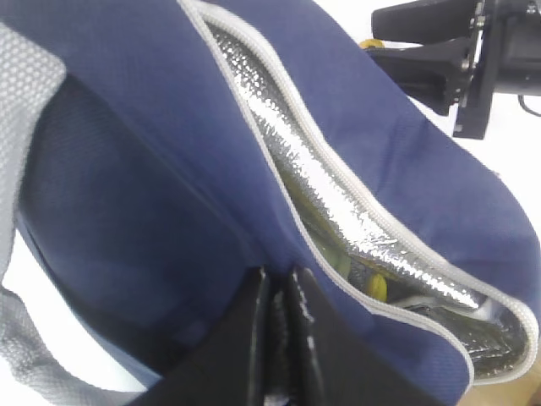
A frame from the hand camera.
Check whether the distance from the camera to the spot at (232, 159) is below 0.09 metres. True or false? false
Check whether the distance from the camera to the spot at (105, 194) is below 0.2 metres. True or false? true
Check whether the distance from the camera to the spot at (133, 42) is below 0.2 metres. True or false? true
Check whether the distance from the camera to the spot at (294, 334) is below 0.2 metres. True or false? true
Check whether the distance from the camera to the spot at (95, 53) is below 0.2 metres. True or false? true
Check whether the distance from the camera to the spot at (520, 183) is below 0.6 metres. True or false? true
